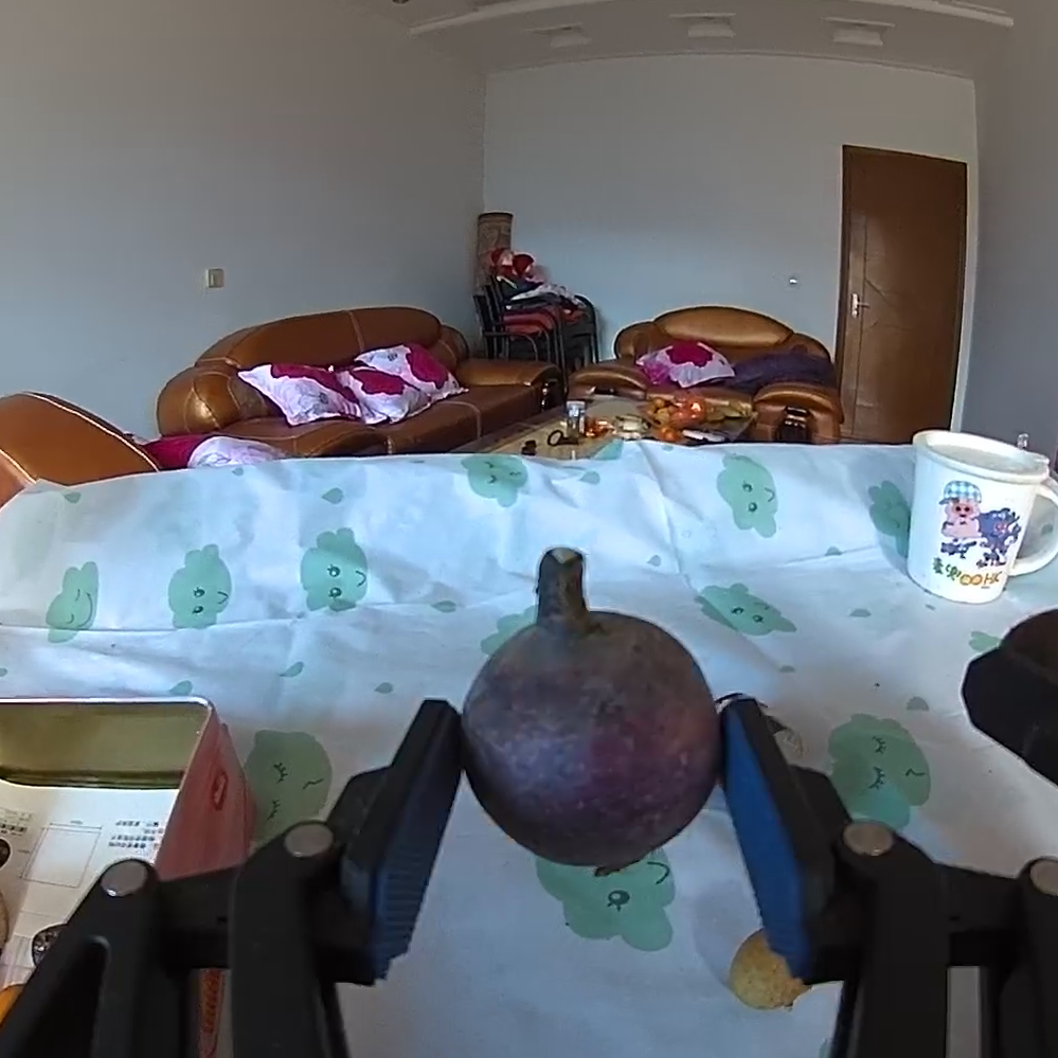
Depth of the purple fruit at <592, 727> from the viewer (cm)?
9.8 cm
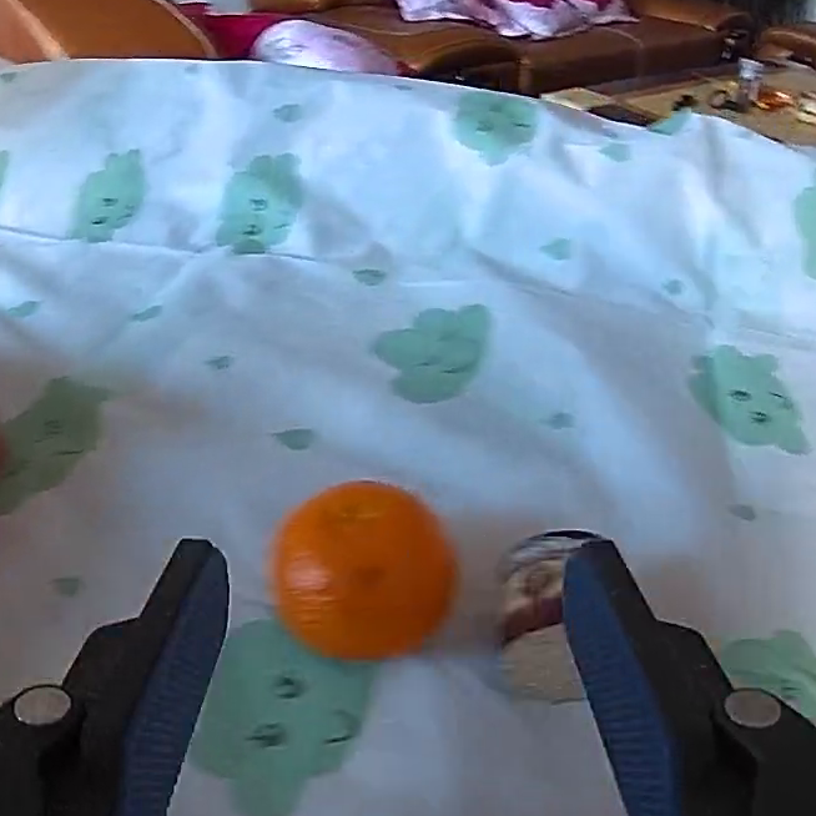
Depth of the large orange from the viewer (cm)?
17.2 cm
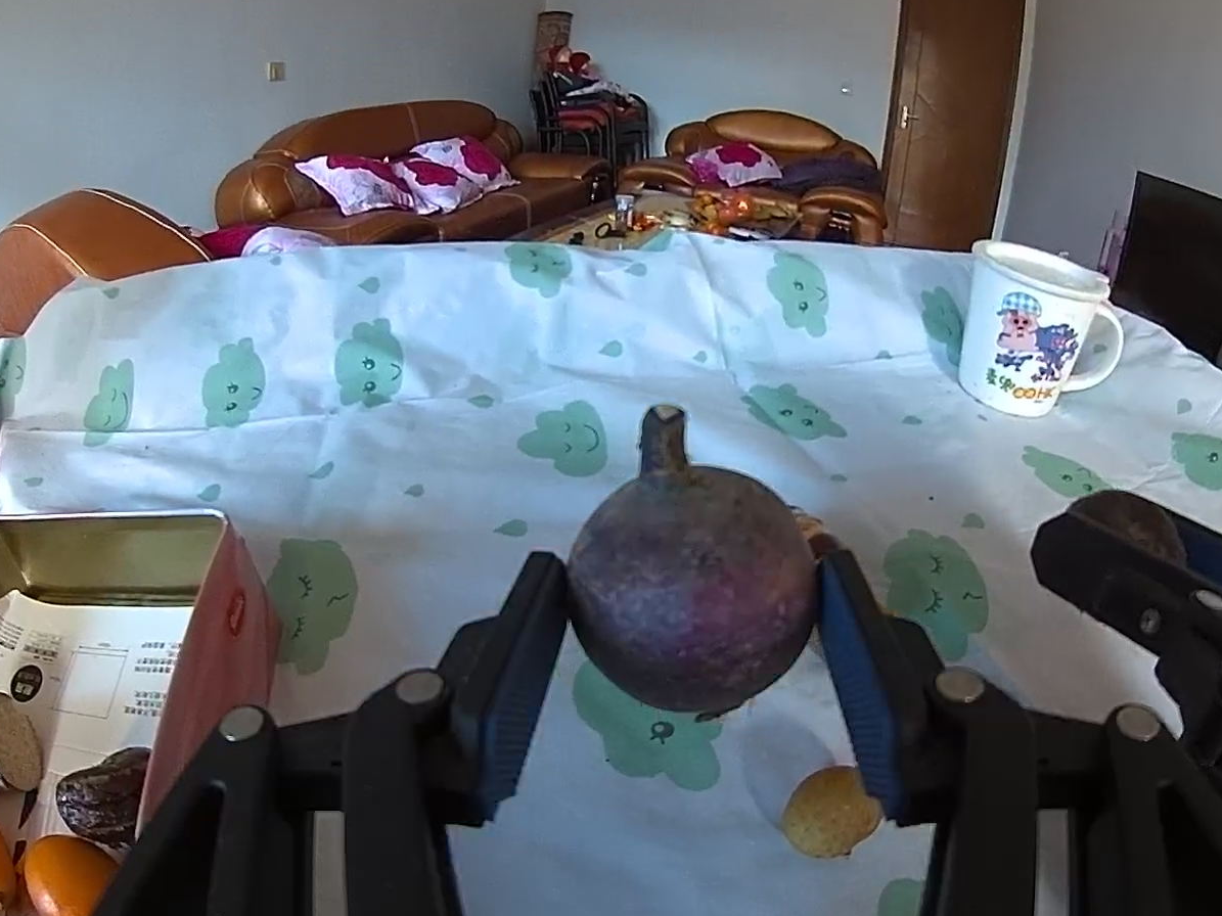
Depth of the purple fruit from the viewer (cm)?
9.8 cm
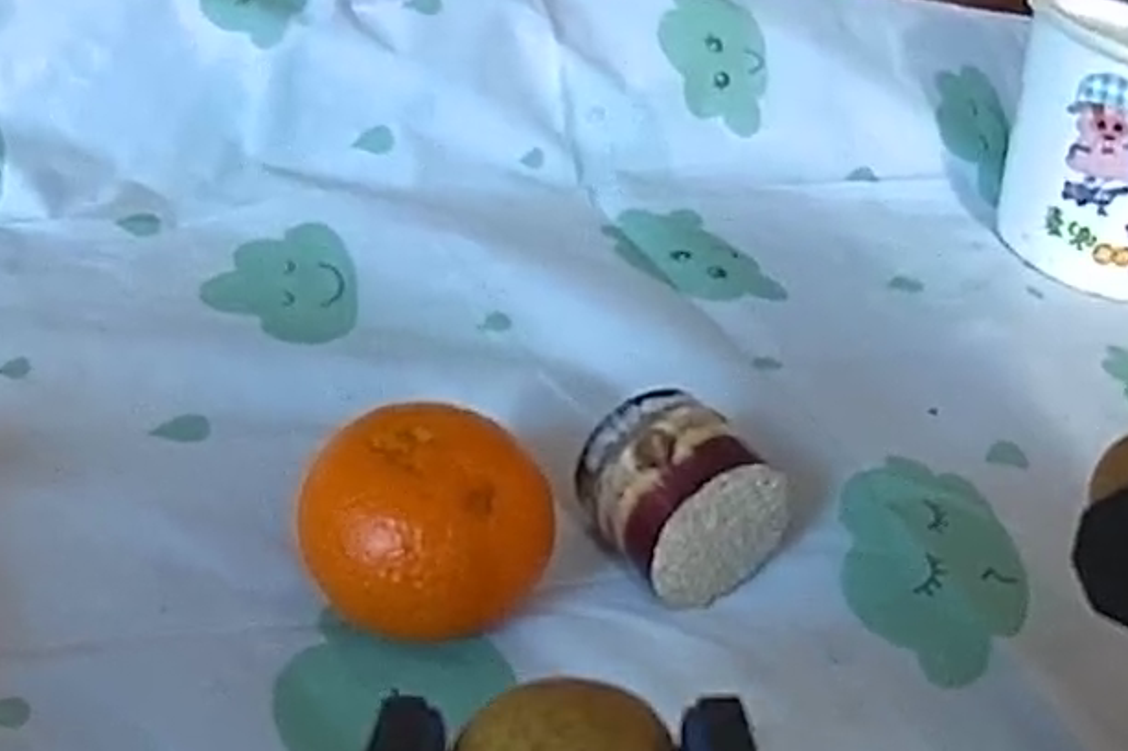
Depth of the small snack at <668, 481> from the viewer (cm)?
21.0 cm
